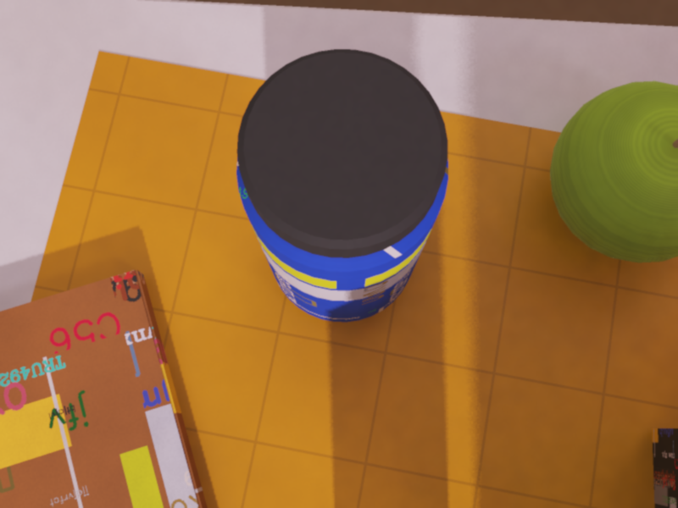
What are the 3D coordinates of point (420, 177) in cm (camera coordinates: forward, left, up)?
(21.0, -2.1, 2.0)

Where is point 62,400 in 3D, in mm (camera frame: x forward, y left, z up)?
(320, 109, -57)

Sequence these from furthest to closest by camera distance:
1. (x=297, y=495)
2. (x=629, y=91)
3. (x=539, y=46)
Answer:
(x=539, y=46) → (x=297, y=495) → (x=629, y=91)

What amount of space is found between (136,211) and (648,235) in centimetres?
20.6

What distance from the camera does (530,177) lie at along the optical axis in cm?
35.1

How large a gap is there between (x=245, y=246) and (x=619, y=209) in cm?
15.0

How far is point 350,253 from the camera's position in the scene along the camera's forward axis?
0.213 metres

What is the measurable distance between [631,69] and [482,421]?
0.553ft

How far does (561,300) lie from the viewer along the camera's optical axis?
33.9cm

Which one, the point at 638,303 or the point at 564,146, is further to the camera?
the point at 638,303

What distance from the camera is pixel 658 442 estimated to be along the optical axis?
0.321m

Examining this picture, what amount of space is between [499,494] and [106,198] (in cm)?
20.4

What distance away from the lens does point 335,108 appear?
0.701ft

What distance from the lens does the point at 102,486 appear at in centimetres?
31.3

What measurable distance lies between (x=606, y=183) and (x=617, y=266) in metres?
0.063

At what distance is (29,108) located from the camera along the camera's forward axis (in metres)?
0.359

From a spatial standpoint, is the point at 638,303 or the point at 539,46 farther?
the point at 539,46

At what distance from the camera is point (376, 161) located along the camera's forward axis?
0.211 m

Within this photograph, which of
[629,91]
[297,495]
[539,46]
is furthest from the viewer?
[539,46]

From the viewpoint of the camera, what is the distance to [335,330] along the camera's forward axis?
1.107 ft

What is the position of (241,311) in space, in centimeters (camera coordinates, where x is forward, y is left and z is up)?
(33.9, 4.1, -2.4)

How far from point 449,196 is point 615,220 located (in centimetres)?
7.7
